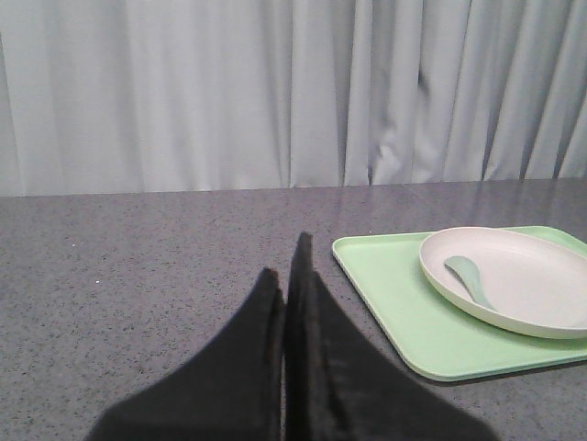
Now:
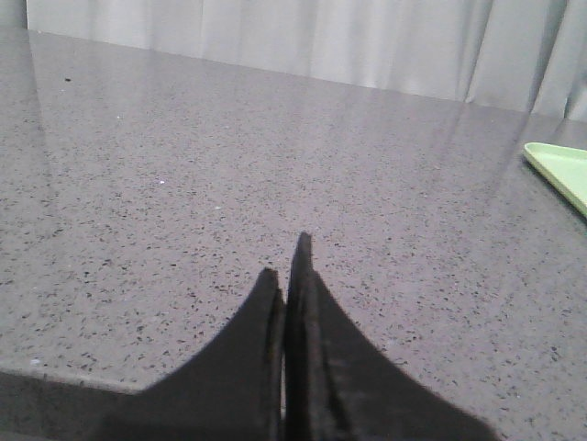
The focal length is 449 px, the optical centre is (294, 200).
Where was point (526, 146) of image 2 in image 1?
[333, 245]
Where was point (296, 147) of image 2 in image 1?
[133, 309]
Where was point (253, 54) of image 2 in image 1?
[81, 182]
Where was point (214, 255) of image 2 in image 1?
out of view
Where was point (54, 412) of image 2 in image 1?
out of view
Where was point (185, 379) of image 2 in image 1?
on the gripper
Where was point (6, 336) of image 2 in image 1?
out of view
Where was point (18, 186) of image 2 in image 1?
out of view
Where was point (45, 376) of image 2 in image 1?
out of view
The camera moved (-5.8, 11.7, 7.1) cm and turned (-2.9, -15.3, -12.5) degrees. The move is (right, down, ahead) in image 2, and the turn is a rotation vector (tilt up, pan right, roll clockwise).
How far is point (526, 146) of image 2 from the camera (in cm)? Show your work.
Match in image 1: (333, 245)
Lens distortion: small
Without the rotation = (333, 245) rotated by (2.9, 15.3, 12.5) degrees = (449, 245)
Shift in y = 245 - 146 = 99 px
Pixels from centre = 245 - 200 = 45 px
Depth = (focal length × move down - pixels from centre × move ahead) / shift = (449 × 11.7 - 45 × 7.1) / 99 = (5253.3 - 319.5) / 99 = 4933.8 / 99 = 49.8 cm
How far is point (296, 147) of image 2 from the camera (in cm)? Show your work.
Match in image 1: (133, 309)
Lens distortion: small
Without the rotation = (133, 309) rotated by (2.9, 15.3, 12.5) degrees = (244, 257)
Shift in y = 257 - 147 = 110 px
Pixels from centre = 257 - 200 = 57 px
Depth = (focal length × move down - pixels from centre × move ahead) / shift = (449 × 11.7 - 57 × 7.1) / 110 = (5253.3 - 404.7) / 110 = 4848.6 / 110 = 44.1 cm
